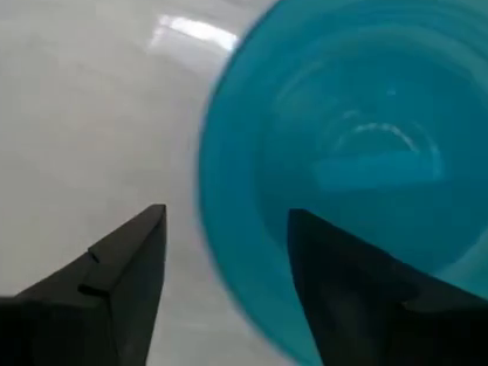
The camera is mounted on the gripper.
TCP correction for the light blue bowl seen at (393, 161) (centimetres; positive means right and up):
(5.0, 1.5)
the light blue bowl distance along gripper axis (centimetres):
0.9
